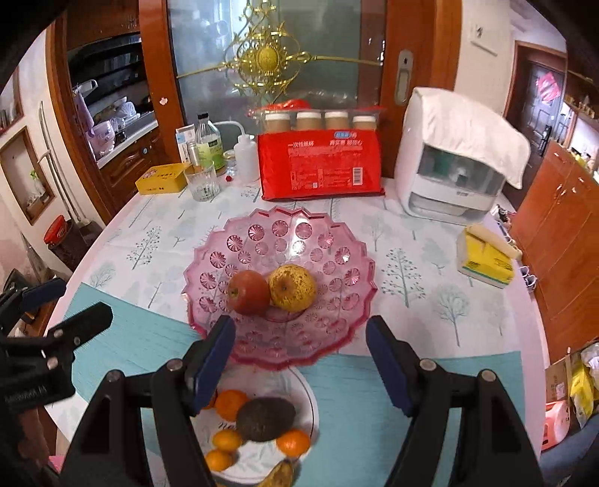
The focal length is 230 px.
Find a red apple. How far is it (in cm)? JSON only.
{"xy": [248, 292], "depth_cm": 29.6}
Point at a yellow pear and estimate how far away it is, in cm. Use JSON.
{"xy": [292, 288], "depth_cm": 31.0}
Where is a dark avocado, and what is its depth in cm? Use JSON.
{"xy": [264, 419], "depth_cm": 19.4}
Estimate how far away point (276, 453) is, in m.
0.21
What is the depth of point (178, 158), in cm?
68.7
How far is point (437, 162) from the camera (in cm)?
37.0
